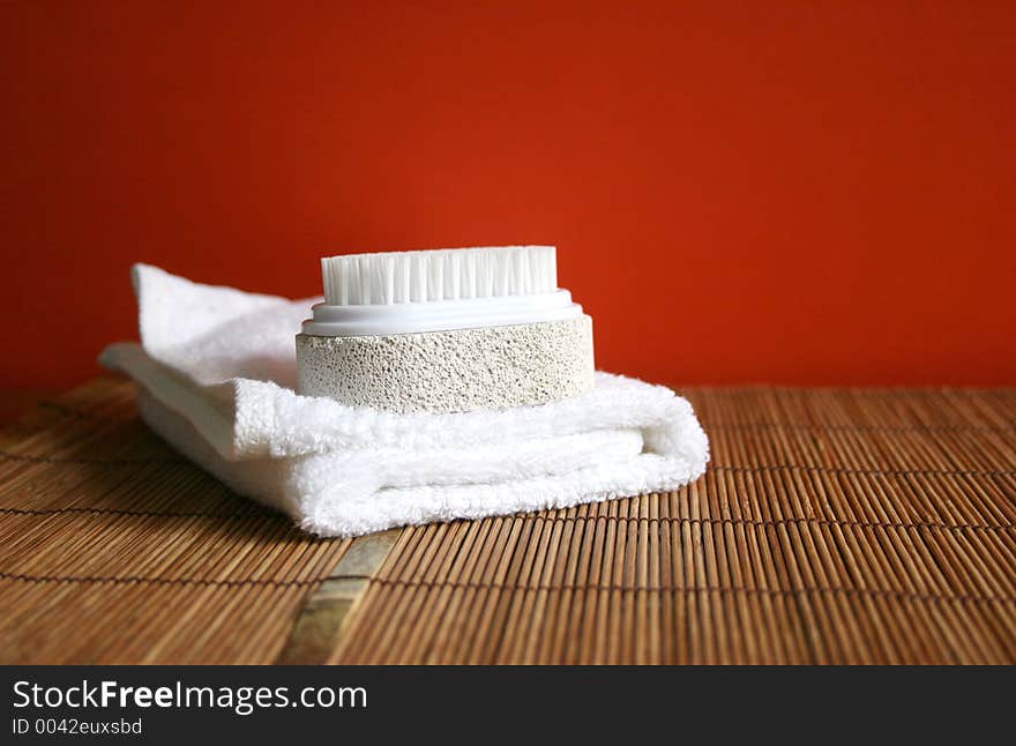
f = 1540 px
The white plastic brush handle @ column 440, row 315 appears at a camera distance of 49.8 centimeters.
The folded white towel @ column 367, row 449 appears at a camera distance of 47.8 centimeters.
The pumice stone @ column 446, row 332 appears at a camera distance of 49.7 centimeters.
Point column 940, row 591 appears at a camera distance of 42.7 centimeters.
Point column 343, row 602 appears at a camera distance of 42.7 centimeters.
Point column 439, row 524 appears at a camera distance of 49.2 centimeters.
